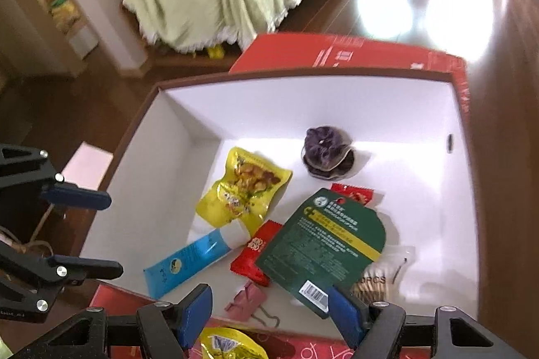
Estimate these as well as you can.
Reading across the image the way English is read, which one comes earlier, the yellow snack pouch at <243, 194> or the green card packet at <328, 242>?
the yellow snack pouch

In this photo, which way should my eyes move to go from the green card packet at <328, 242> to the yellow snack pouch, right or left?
left

